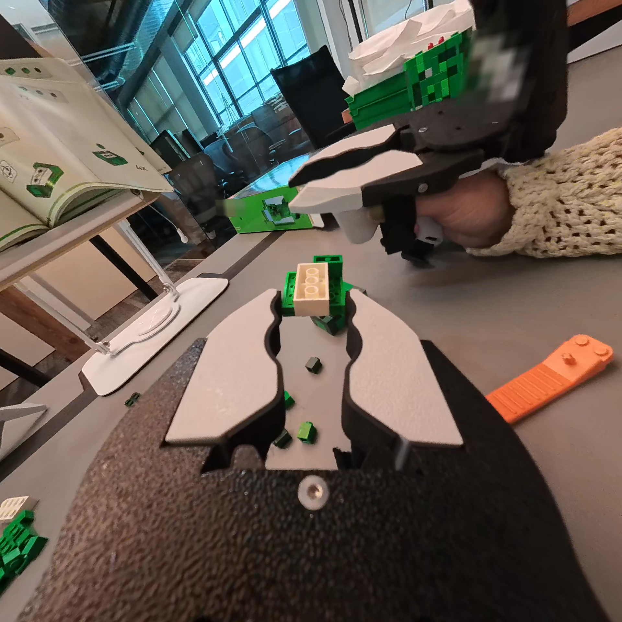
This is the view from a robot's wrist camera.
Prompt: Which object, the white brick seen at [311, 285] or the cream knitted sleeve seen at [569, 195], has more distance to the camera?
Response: cream knitted sleeve

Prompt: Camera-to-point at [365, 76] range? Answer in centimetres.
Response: 52.5

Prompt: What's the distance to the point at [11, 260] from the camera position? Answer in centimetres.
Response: 26.4

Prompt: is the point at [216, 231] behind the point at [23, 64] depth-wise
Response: yes

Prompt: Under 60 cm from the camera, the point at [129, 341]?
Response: yes

